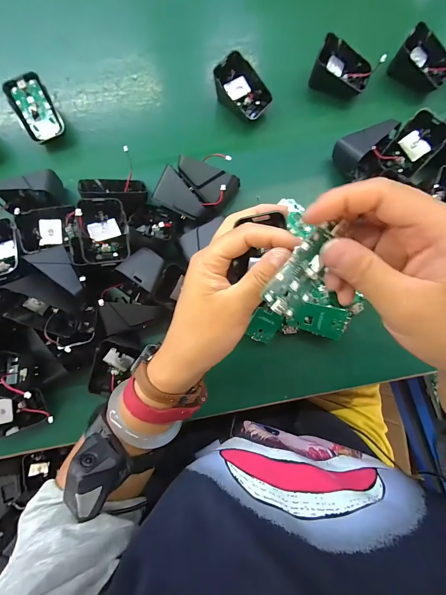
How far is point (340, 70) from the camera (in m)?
0.325
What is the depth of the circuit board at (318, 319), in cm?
30.5
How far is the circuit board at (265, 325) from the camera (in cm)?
31.2
